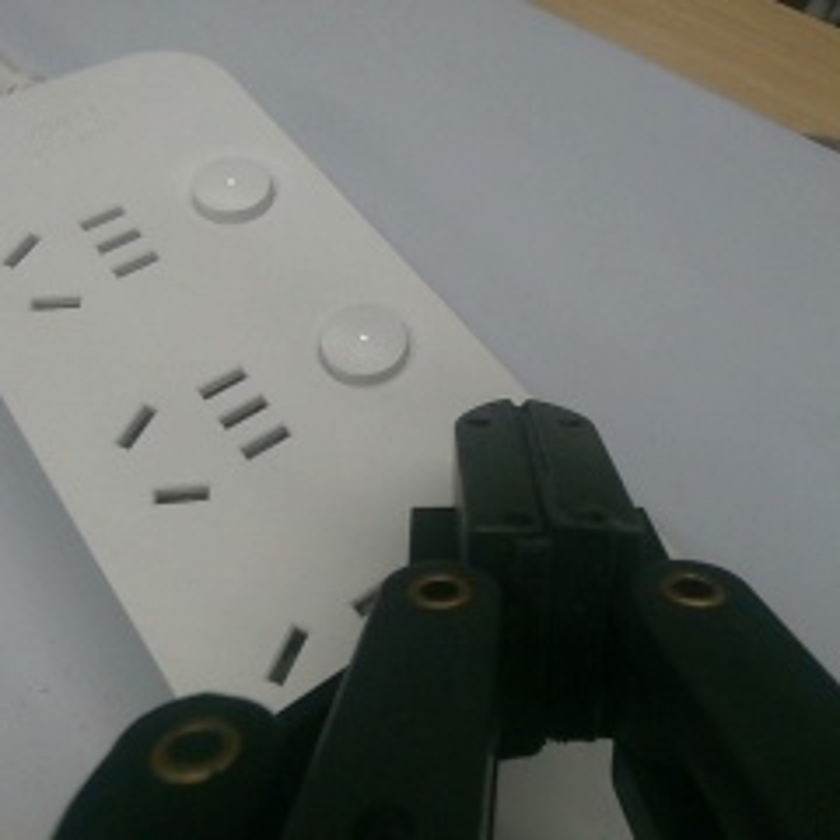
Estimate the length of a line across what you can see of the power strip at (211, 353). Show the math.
Physical span ≈ 6.5 cm
Endpoints: (36, 457), (389, 249)
Span in pixels = √((389 − 36)² + (457 − 249)²) = 410 px
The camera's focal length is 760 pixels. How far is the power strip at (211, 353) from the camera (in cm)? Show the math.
Depth = focal length × physical span ÷ span in pixels = 760 × 6.5 ÷ 410 = 12.0 cm
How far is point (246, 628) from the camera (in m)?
0.10
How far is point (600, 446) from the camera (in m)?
0.09
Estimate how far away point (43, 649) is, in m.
0.12
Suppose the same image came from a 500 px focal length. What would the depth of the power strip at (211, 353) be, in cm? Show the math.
Depth = focal length × physical span ÷ span in pixels = 500 × 6.5 ÷ 410 = 7.9 cm
